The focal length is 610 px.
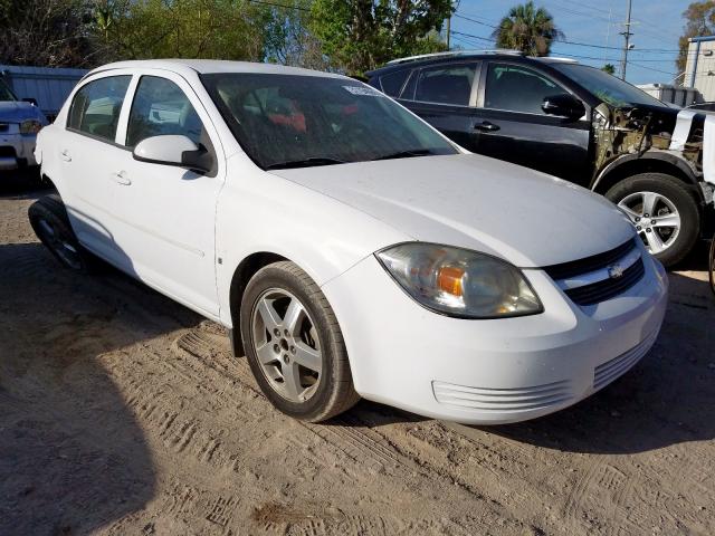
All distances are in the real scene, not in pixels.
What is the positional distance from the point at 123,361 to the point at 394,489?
1.84m

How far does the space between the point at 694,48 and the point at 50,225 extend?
1242 inches

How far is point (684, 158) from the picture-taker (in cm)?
495

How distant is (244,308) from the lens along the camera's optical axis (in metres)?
2.94

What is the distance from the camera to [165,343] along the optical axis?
3.70 meters

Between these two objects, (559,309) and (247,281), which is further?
(247,281)

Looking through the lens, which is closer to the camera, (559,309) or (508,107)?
(559,309)

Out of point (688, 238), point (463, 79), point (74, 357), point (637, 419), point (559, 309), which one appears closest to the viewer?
point (559, 309)

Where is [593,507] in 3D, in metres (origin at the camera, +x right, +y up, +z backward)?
(0.91, -0.92, -2.36)

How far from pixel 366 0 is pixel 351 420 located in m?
19.2

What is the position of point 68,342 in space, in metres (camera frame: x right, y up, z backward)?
(-1.74, -0.45, -3.71)

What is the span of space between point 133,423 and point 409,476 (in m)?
1.31

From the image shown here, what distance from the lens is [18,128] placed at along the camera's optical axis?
336 inches

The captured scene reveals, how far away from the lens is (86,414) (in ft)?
9.65

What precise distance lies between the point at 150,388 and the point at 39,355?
84 centimetres

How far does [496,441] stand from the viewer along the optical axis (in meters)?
2.76

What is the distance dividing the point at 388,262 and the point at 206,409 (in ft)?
4.23

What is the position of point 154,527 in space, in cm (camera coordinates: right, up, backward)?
(-73, -94, -222)

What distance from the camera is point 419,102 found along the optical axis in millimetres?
6332

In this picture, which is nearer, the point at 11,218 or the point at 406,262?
the point at 406,262

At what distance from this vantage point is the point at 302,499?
238 cm

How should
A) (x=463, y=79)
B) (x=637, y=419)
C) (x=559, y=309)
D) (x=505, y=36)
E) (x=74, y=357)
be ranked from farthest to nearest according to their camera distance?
(x=505, y=36)
(x=463, y=79)
(x=74, y=357)
(x=637, y=419)
(x=559, y=309)

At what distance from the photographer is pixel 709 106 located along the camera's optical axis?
711 centimetres
